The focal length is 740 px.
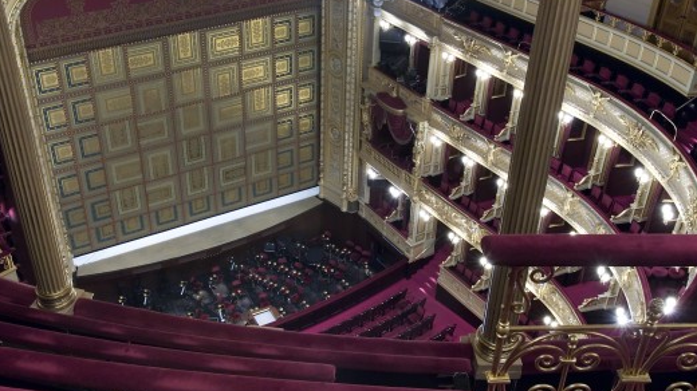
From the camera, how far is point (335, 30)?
15076 millimetres

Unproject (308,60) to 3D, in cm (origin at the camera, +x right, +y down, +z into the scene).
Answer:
(-84, -284, 1556)

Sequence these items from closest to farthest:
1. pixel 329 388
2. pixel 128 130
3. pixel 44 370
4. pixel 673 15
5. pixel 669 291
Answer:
pixel 44 370 → pixel 329 388 → pixel 669 291 → pixel 673 15 → pixel 128 130

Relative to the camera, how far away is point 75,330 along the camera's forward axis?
3733mm

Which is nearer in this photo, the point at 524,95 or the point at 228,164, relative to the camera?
the point at 524,95

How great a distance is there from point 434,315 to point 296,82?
5539mm

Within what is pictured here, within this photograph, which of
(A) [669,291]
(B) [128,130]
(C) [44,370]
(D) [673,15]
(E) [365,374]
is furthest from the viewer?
(B) [128,130]

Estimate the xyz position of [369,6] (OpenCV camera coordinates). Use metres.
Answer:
(0.40, -3.77, 14.76)

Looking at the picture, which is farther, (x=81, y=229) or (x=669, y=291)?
(x=81, y=229)

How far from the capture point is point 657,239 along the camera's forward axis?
7.69 ft

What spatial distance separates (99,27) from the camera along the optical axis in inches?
501

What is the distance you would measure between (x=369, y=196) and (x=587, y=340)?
14290 millimetres

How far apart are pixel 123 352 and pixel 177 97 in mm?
12044

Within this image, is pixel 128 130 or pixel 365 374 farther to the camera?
pixel 128 130

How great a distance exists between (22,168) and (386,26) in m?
12.0

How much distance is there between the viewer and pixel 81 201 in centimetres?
1420

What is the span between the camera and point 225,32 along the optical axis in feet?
46.5

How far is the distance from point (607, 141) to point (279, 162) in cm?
677

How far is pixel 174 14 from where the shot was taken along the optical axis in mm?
13281

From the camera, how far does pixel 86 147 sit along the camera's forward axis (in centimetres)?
1385

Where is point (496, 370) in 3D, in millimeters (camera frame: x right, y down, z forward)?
(532, 633, 2779)

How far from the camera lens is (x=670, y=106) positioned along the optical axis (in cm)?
1103

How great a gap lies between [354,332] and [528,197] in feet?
35.6
